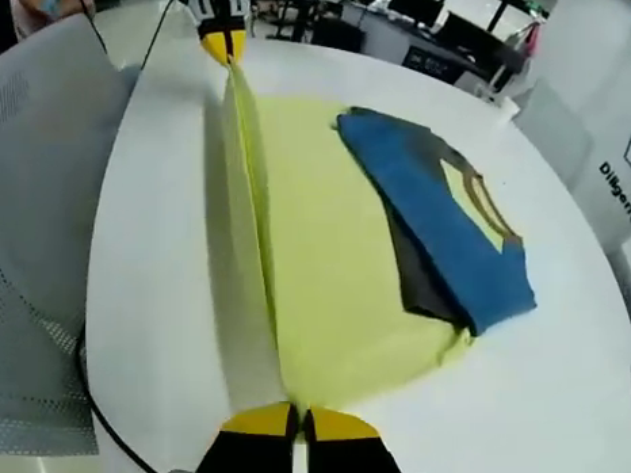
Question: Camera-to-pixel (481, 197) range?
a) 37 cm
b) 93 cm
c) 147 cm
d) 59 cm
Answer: a

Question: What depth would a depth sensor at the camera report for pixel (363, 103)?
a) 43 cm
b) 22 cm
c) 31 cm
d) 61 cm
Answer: a

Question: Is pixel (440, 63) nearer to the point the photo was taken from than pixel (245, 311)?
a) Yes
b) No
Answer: b

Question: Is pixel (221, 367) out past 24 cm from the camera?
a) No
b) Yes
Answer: a

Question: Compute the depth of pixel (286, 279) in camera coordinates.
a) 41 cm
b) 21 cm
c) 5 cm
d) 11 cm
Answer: b

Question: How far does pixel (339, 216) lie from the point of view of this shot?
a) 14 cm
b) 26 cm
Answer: b

